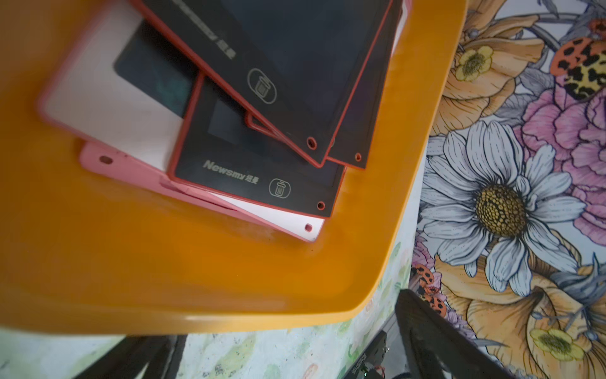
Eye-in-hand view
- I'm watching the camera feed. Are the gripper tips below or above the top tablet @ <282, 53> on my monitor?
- below
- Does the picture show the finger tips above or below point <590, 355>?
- above
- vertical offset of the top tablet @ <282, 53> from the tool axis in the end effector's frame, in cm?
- up by 9.6 cm
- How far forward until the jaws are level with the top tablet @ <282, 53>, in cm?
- 8.8 cm
